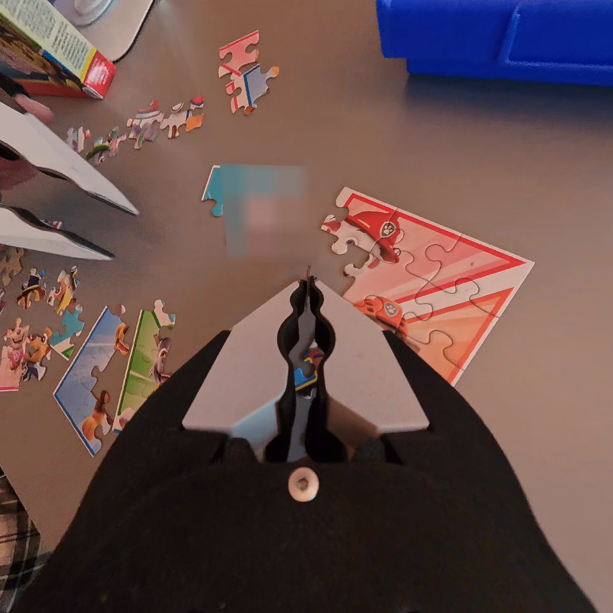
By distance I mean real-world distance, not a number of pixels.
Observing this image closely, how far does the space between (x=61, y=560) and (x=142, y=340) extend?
0.20 metres

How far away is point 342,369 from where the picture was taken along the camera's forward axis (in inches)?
3.11

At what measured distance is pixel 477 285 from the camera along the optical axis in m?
0.14

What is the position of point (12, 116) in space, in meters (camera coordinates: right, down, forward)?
(-0.158, -0.102, 0.138)

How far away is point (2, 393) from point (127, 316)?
7.13 inches

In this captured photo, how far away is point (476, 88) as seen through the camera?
158mm

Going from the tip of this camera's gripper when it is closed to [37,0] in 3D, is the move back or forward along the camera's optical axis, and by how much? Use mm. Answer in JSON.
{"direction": "forward", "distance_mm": 80}

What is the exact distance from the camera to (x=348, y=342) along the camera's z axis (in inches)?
3.51

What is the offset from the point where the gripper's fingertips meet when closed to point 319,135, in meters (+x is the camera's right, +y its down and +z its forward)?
(0.009, -0.112, 0.038)

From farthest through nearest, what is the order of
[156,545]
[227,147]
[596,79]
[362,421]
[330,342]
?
[227,147] > [596,79] > [330,342] > [362,421] > [156,545]

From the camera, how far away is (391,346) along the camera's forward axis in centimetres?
8.8

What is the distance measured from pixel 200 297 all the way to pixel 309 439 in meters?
0.13

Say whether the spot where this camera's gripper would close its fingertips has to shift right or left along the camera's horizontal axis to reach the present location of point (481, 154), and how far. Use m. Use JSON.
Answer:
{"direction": "right", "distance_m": 0.102}

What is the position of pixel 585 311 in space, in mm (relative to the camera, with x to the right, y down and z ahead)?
(133, 2, 123)

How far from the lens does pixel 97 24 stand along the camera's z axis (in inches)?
12.55

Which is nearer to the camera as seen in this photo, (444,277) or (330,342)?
(330,342)

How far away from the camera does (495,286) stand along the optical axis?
0.450 feet

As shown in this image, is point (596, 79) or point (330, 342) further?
point (596, 79)

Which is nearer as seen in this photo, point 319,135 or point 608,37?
point 608,37

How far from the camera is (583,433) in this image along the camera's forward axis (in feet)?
0.38

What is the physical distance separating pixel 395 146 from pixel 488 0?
0.07 m

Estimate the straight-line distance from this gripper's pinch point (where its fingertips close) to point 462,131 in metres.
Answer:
0.13

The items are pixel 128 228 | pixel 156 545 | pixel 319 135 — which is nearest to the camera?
pixel 156 545

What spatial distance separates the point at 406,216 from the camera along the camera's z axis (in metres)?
0.16

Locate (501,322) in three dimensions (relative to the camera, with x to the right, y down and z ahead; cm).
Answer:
(10.1, 0.9, 13.3)

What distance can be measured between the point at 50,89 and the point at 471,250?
499 mm

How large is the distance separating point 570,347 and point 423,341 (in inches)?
2.52
